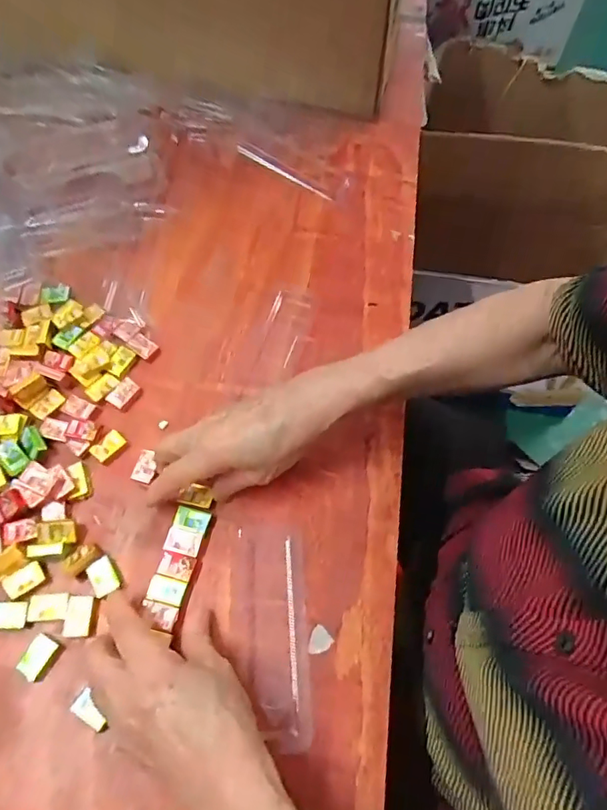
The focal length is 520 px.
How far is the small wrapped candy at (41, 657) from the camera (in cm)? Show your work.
Endpoints: (51, 637), (24, 679)
True size ~ 3.3 cm
Apparent size = sqrt((51 - 24)**2 + (679 - 637)**2) = 50 px
Distance = focal length * true size / apparent size = 520 * 3.3 / 50 = 34.3 cm
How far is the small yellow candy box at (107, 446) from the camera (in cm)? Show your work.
Endpoints: (95, 459), (122, 435)
True size ~ 2.8 cm
Apparent size = sqrt((122 - 95)**2 + (459 - 435)**2) = 36 px
Distance = focal length * true size / apparent size = 520 * 2.8 / 36 = 40.4 cm
